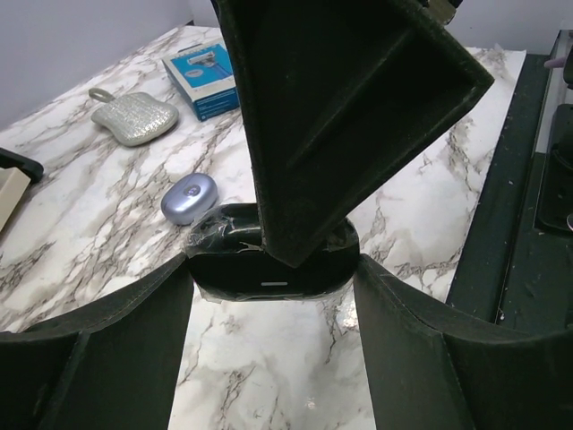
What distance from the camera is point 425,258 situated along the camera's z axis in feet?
0.972

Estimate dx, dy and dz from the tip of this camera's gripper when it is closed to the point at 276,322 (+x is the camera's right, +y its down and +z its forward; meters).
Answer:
(-0.004, 0.062, 0.127)

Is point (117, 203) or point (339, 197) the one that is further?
point (117, 203)

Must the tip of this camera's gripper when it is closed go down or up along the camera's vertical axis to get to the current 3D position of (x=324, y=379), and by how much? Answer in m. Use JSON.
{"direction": "down", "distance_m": 0.092}

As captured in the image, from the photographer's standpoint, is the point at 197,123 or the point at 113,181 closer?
the point at 113,181

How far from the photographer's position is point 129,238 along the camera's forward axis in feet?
1.184

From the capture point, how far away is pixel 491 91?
448 mm

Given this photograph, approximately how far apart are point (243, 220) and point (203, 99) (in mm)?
401

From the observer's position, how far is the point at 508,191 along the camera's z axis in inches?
13.30

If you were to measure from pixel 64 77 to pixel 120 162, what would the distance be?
1.061ft

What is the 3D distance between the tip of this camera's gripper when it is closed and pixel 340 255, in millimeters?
33

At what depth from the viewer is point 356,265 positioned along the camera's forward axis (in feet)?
0.443

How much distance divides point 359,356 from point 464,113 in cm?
20.6

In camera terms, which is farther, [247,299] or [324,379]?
[324,379]

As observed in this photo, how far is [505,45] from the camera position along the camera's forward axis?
1.787ft

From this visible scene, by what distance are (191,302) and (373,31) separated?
117 mm

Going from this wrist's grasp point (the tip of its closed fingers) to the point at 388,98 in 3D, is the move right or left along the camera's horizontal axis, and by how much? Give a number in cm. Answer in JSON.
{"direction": "right", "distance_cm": 3.3}

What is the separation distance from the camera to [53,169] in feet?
1.536

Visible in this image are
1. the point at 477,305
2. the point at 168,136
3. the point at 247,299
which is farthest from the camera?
the point at 168,136

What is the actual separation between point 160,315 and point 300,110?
7.5 cm

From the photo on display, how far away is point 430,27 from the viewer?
7.4 centimetres

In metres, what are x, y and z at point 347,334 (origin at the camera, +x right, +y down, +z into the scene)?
(0.044, 0.086, 0.262)

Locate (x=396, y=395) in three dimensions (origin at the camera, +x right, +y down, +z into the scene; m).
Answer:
(0.028, 0.046, 0.091)

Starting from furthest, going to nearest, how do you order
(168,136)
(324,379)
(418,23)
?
(168,136) > (324,379) > (418,23)

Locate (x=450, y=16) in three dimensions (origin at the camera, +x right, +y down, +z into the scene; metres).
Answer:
(0.047, -0.059, 0.101)

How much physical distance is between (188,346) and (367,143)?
9.21 inches

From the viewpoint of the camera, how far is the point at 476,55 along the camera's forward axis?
1.689 ft
